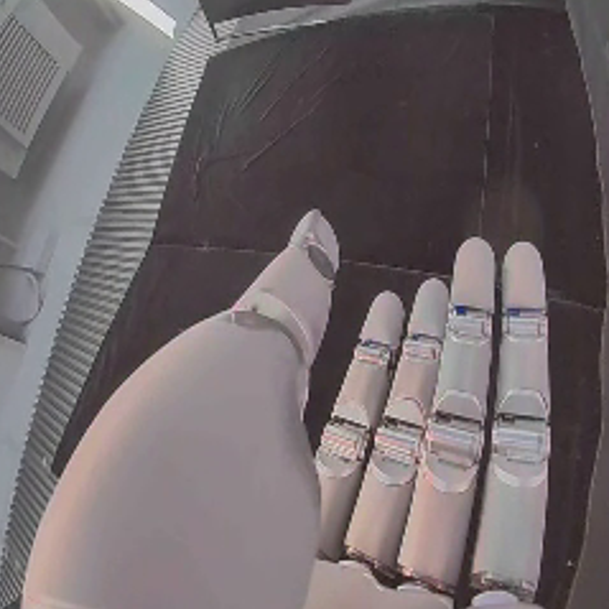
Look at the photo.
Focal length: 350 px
- So how far is point [299, 159] from point [131, 64] (centimetres)? Tell me briefly.
- I get 153.4 centimetres.
- So how far is point [154, 222] from point [340, 177] (centimetres)? Tell me briefly.
- I get 68.4 centimetres.
- So how far is point [263, 228] from point [189, 301] (centimetres)? Tell me briefly.
- I get 26.6 centimetres.
- Figure out whether point [263, 228] or point [378, 225] is nearer the camera. Tell me briefly.
- point [378, 225]
- How far into the scene is point [340, 177], counting from the camera (centimetres)? Tell me briefly.
- Estimated at 87.3 centimetres.
